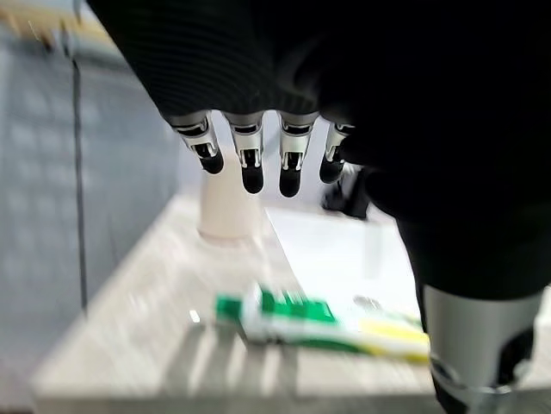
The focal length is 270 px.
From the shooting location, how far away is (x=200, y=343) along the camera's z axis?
0.636 feet

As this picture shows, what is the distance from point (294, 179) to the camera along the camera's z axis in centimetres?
16.6

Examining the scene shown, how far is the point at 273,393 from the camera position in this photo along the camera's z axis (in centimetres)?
18.1

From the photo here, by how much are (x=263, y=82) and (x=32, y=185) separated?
0.651 m

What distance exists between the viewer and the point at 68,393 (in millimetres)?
153

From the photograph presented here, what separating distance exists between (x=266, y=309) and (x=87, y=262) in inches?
22.29

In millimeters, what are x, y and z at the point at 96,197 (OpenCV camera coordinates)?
(-371, -50, 545)

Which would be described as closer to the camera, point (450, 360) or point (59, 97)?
point (450, 360)

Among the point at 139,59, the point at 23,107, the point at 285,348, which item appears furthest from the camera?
the point at 23,107

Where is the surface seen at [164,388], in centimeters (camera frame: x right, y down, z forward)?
(-7.2, 10.2, 16.7)

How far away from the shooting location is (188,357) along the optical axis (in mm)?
184

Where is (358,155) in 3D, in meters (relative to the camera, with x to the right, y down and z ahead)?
(0.019, -0.017, 0.067)

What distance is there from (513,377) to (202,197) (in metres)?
0.346

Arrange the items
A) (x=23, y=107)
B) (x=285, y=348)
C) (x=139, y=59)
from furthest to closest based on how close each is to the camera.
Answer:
1. (x=23, y=107)
2. (x=285, y=348)
3. (x=139, y=59)

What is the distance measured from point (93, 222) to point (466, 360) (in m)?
0.658

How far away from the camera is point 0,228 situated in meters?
0.532

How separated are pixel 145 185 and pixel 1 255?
33.1cm

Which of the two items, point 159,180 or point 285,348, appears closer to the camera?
point 285,348

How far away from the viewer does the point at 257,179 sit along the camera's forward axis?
17.0 centimetres

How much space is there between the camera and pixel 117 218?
566 mm

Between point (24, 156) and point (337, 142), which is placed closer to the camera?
point (337, 142)

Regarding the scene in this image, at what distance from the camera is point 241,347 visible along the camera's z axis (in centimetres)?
19.6

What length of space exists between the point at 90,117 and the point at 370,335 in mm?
578
